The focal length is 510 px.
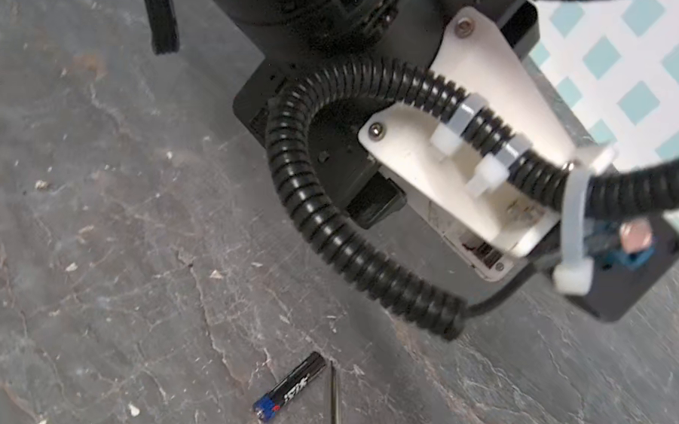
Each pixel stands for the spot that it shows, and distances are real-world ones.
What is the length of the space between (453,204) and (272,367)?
0.436ft

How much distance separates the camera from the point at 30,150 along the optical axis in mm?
264

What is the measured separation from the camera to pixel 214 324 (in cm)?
25.0

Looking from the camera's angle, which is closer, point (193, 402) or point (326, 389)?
point (193, 402)

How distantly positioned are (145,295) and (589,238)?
0.652 feet

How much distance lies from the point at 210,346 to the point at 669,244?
192mm

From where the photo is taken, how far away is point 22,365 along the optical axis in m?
0.20

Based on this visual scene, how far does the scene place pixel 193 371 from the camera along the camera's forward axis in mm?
232

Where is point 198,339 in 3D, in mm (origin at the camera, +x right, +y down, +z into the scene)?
(-69, 59, 242)

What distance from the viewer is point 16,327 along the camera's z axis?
21.2 centimetres

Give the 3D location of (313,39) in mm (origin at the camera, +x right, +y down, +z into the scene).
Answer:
(-7, -42, 141)

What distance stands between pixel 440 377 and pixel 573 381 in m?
0.11

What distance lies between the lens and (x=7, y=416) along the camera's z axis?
0.19 m

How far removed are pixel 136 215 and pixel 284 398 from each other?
0.389 feet

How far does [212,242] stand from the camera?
10.92 inches

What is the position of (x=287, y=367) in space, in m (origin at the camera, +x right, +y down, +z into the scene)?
(-0.027, 0.075, 0.252)

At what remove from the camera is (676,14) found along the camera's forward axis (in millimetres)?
497

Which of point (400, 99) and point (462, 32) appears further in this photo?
point (462, 32)

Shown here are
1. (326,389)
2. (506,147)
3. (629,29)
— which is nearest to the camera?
(506,147)

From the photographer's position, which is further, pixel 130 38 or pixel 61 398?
pixel 130 38

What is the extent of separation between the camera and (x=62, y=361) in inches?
8.36

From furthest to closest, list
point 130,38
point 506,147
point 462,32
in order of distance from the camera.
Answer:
point 130,38
point 462,32
point 506,147

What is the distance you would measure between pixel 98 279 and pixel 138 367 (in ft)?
0.15
